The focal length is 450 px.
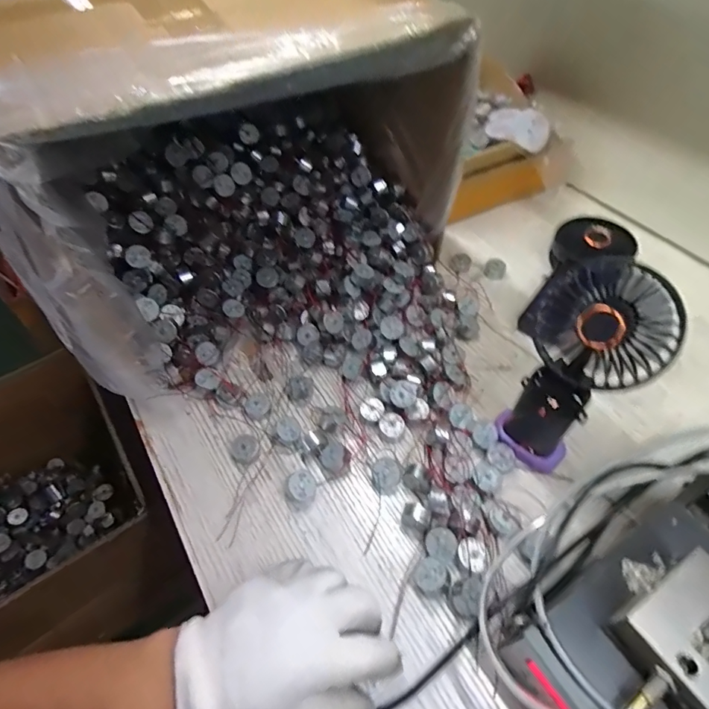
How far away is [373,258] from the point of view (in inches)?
19.32

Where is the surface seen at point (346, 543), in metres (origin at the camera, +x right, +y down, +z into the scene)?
(-0.007, 0.150, 0.356)

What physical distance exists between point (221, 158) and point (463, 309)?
32.1 centimetres

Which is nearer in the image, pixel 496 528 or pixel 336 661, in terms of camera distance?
pixel 336 661

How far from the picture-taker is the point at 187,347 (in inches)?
17.38

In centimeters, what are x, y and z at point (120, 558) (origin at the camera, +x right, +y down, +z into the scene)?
(-23.9, 20.8, 45.2)

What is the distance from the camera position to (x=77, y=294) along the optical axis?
31.9cm

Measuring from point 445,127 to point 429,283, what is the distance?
0.526 feet

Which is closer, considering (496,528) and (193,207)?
(496,528)

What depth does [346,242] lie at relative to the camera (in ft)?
1.59

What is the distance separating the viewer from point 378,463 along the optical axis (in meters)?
0.38

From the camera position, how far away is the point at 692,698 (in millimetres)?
229

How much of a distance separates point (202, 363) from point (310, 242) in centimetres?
18.0

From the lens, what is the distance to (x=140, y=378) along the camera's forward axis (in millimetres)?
395

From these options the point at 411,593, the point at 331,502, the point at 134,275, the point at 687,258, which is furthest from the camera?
the point at 687,258

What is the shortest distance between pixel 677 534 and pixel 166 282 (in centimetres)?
47.8

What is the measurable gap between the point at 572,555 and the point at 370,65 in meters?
0.39

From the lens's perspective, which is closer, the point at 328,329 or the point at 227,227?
the point at 328,329

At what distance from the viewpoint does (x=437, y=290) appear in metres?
0.51

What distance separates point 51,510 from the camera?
0.60 metres

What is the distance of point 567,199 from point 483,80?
0.609 feet

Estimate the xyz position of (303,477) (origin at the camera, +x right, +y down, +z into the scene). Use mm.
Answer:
(-44, 102, 373)

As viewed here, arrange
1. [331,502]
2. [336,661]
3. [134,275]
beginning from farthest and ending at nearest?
[134,275], [331,502], [336,661]
